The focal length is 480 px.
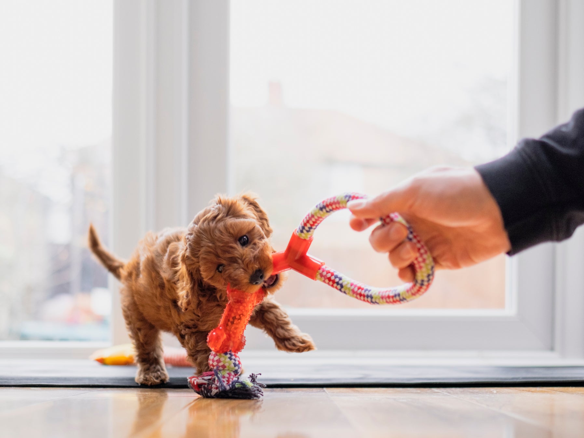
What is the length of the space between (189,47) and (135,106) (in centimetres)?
24

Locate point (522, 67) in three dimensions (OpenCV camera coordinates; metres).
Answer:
(0.69, -0.45, 1.43)

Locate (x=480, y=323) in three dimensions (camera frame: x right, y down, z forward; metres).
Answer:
(0.56, 0.31, 1.41)

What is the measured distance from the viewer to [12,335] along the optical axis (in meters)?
1.51

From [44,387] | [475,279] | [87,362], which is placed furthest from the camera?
[475,279]

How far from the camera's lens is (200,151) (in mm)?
1404

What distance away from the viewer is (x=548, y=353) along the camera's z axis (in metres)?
1.39

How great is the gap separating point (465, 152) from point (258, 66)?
705 mm

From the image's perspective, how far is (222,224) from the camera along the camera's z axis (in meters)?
0.77

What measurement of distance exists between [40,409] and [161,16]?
1.07 meters

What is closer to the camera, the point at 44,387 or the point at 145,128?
the point at 44,387

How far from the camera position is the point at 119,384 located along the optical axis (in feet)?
3.18

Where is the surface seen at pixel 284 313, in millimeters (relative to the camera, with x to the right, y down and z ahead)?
(-14, 181, 915)

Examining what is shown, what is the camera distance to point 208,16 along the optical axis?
1.41 meters

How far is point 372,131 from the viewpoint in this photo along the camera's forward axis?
58.9 inches

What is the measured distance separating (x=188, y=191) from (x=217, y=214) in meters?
0.63

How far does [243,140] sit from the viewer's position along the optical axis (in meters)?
1.48

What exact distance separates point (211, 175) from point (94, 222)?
1.41ft

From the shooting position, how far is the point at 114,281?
1.36 metres

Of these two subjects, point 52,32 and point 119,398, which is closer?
point 119,398

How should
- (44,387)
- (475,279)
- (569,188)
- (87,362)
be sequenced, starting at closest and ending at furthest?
(569,188), (44,387), (87,362), (475,279)

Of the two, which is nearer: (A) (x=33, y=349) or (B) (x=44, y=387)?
(B) (x=44, y=387)

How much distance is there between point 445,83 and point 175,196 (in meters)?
0.90
